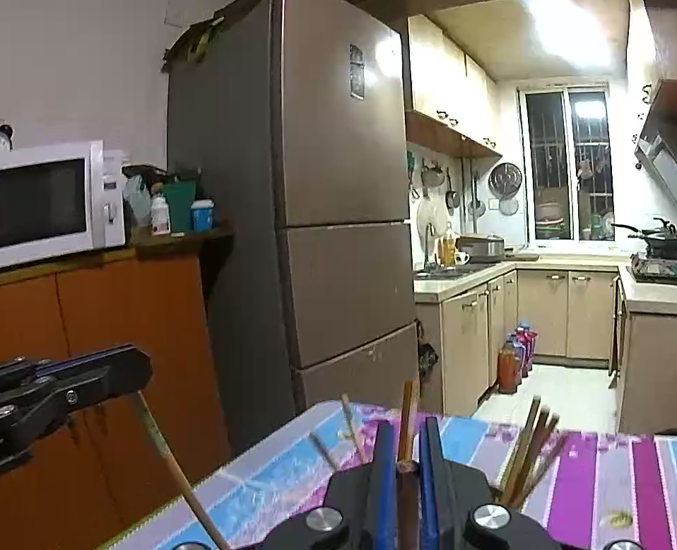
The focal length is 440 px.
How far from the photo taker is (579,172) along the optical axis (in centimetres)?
314.2

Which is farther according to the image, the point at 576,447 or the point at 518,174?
the point at 518,174

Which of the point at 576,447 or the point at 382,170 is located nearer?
the point at 576,447

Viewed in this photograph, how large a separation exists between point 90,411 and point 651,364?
1.822m

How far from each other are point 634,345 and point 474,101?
6.780 ft

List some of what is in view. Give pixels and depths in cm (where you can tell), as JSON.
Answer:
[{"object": "chopstick", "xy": [180, 475]}, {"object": "tabletop", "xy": [654, 486], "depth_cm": 42.4}, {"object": "microwave", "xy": [39, 206]}]

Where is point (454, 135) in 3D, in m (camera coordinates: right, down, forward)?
(0.697, -0.892, 2.562)

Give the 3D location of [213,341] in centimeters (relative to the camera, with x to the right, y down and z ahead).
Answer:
(-38.7, 19.5, 128.8)

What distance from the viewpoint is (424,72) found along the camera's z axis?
2111 millimetres

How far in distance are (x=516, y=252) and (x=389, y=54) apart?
7.799 feet

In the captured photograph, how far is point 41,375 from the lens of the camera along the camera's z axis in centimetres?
14.0

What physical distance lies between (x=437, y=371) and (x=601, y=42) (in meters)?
2.407

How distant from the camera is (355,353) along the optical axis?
3.957 feet

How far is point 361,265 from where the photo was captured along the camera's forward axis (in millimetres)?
1229

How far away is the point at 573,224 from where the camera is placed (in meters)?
3.216

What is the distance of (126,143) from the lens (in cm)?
127.0

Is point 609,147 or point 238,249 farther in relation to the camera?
point 609,147

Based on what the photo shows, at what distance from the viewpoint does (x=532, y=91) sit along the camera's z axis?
319.7 cm
